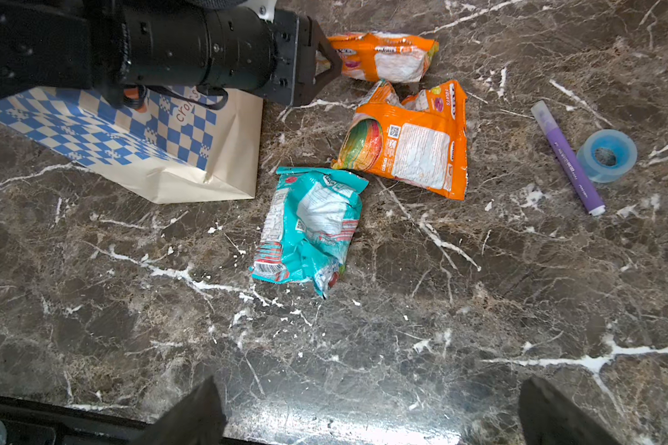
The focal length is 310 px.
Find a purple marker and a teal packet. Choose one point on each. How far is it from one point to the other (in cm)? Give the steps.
Purple marker: at (567, 162), depth ≈ 33.3 cm
Teal packet: at (310, 229), depth ≈ 33.4 cm
Difference across the image ≈ 28.6 cm
Depth difference = 33.4 − 33.3 = 0.1 cm
Distance = √(difference across the image² + depth difference²) = √(28.6² + 0.1²) = 28.6 cm
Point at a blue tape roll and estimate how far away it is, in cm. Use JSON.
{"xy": [607, 155], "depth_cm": 33.0}
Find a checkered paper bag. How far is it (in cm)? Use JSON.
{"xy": [124, 138], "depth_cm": 27.2}
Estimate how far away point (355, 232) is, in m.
0.370
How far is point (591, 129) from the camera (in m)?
0.348
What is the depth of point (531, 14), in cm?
39.9
